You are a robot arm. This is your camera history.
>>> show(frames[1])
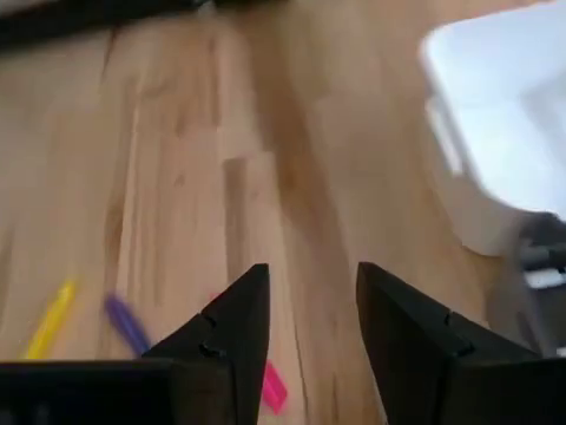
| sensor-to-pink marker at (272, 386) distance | 239 millimeters |
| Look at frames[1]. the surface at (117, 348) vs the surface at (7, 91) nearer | The surface at (117, 348) |
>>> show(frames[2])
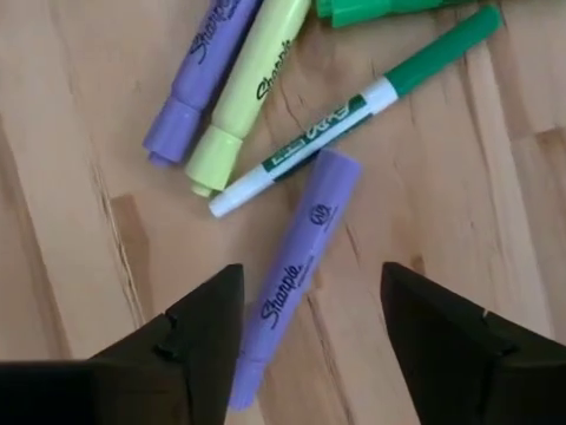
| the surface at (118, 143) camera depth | 179 millimeters |
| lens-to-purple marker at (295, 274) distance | 157 millimeters |
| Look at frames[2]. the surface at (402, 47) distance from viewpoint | 158 millimeters |
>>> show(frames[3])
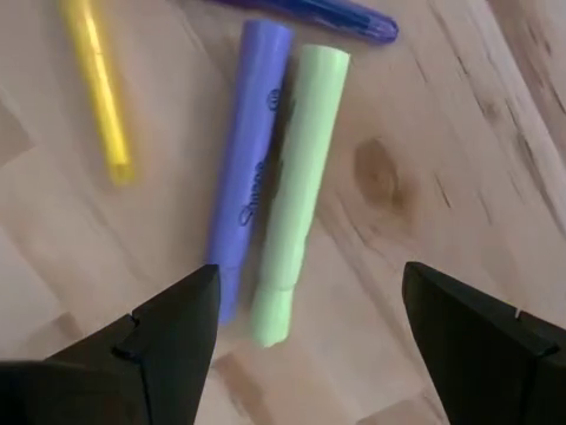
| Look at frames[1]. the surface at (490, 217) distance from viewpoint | 207 millimeters |
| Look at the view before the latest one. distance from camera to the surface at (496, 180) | 158 millimeters |
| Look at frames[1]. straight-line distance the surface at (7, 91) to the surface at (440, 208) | 475 millimeters |
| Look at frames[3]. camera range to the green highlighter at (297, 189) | 145 millimeters |
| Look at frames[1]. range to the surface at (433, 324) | 69 millimeters |
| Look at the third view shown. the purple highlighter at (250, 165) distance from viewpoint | 144 millimeters |
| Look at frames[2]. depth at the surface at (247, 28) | 156 millimeters |
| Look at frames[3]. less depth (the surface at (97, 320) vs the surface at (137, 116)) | The surface at (137, 116) |
